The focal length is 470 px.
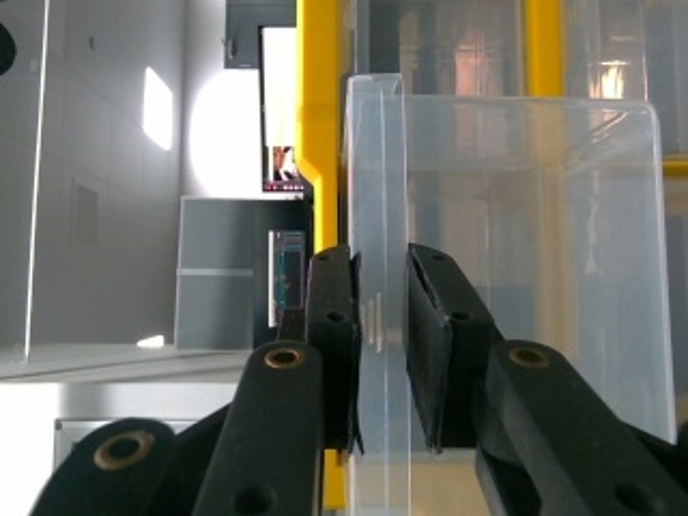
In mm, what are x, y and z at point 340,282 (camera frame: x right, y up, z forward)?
(-1, -5, 88)

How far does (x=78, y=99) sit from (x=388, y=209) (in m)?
2.99

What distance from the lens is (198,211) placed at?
1876mm

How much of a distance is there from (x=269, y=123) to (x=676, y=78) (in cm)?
159.1

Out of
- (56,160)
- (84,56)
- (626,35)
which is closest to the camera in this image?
(626,35)

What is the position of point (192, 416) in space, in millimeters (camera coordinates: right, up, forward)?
(-423, -440, 1278)

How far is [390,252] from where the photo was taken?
9.0 centimetres

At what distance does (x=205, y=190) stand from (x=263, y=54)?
74.35 inches

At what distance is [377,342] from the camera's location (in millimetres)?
88

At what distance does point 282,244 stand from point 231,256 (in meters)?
0.35

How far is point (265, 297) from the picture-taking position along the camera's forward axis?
165.5cm

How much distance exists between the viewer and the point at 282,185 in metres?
1.65

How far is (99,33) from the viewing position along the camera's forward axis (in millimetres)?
2733

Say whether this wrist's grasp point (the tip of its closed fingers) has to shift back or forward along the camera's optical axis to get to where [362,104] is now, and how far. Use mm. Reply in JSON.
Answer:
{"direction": "back", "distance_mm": 21}

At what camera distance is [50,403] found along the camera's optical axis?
4.231 ft

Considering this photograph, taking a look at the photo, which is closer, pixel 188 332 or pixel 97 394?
pixel 97 394

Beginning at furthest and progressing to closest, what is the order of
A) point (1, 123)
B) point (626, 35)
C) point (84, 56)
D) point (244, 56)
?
point (244, 56), point (84, 56), point (1, 123), point (626, 35)

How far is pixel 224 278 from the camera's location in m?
1.84

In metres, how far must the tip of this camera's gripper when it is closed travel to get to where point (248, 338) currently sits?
1.76

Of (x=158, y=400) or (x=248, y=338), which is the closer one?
(x=158, y=400)

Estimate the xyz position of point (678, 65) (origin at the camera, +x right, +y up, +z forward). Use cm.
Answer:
(14.6, 8.4, 20.7)

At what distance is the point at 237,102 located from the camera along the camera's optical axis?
349.3 centimetres

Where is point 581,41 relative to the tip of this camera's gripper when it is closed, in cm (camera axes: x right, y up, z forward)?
(9.1, 9.6, 8.2)

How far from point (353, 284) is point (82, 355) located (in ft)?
6.80

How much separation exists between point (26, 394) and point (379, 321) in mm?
1560

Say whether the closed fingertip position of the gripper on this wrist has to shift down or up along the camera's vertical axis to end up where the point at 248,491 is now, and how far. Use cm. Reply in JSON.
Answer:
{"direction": "down", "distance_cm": 1.8}
